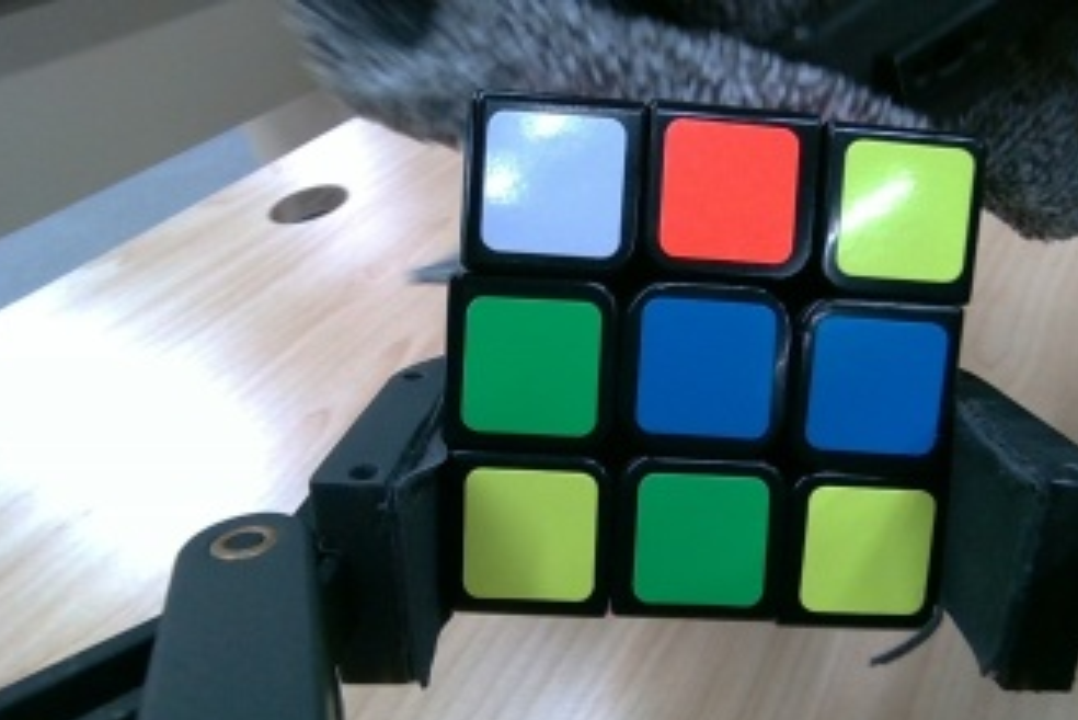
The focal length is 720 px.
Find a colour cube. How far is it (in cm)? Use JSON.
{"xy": [714, 287], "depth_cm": 8.4}
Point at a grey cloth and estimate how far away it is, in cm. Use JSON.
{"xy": [1046, 189], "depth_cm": 12.6}
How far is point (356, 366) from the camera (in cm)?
31.1
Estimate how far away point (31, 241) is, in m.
1.421
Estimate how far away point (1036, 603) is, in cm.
7.3
